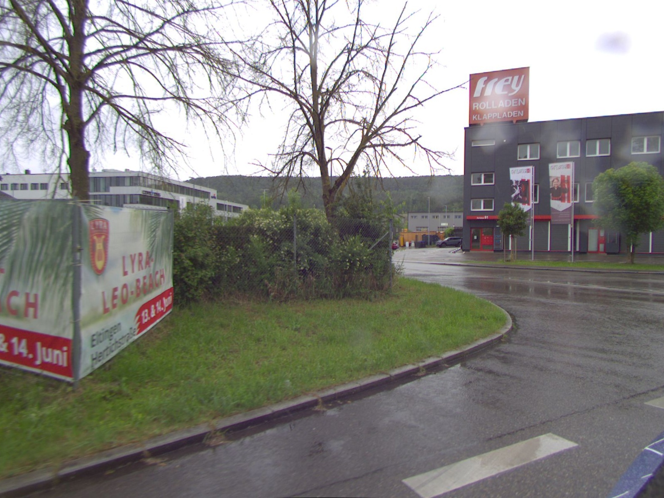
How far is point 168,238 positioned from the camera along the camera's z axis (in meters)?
7.12

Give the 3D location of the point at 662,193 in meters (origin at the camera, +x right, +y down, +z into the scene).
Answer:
(19.52, -3.18, 24.54)

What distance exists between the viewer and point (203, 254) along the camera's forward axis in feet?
28.4

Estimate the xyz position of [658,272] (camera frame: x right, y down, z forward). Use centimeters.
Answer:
(1628, 111, 2076)

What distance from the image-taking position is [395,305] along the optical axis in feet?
31.8

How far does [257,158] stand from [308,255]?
5.04 meters

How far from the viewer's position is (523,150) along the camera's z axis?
41.9 m

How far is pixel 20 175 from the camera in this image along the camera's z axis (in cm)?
876

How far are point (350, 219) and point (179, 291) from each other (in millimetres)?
6538

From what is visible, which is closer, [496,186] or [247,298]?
[247,298]

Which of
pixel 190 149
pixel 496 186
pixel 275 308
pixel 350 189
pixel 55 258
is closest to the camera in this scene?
pixel 55 258

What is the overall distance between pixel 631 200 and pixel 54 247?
1156 inches

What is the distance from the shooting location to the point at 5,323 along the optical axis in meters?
4.44

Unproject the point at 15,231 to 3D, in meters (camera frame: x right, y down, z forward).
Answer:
(-3.32, -0.17, 4.28)

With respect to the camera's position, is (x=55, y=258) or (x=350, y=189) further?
(x=350, y=189)

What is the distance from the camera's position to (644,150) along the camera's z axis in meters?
36.4

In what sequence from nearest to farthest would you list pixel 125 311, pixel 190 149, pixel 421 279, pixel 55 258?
pixel 55 258
pixel 125 311
pixel 190 149
pixel 421 279

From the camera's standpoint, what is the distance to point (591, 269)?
2202 cm

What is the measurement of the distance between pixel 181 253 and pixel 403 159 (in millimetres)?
8738

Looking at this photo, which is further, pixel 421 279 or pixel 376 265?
pixel 421 279

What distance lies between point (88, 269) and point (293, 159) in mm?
10547

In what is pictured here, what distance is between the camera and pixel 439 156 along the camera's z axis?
11286 mm

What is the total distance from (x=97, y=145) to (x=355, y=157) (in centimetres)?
685
